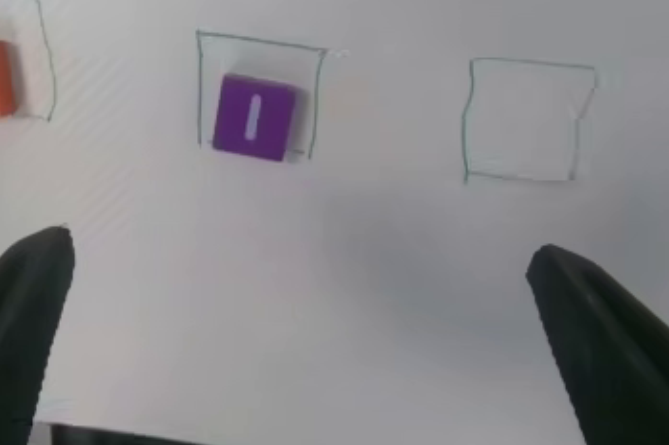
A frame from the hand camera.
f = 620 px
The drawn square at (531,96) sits 25.3 centimeters from the camera.
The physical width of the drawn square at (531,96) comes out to 4.8 centimeters.
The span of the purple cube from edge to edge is 2.9 centimeters.
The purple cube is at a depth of 24.7 centimeters.
